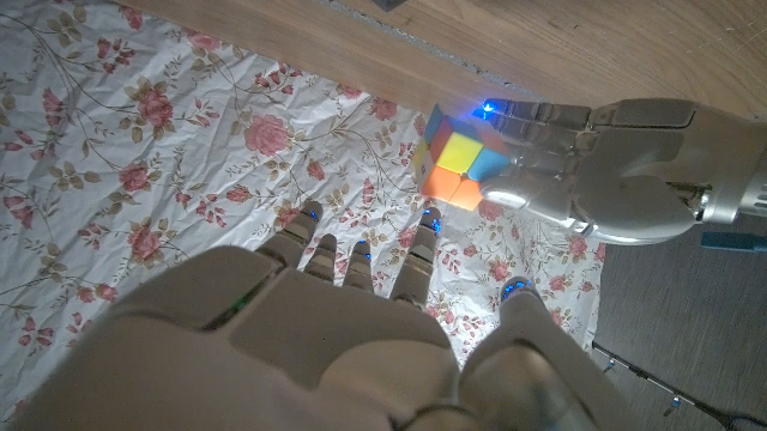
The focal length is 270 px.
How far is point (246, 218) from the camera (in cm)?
56.8
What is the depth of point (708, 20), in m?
0.243
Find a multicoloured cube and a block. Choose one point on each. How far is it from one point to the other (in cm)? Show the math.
Multicoloured cube: pixel (461, 155), depth ≈ 17.6 cm
Block: pixel (491, 162), depth ≈ 18.1 cm
Difference across the image ≈ 2.2 cm
Depth difference = 18.1 - 17.6 = 0.5 cm
Straight-line distance = √(difference across the image² + depth difference²) = √(2.2² + 0.5²) = 2.3 cm
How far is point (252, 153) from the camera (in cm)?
55.5
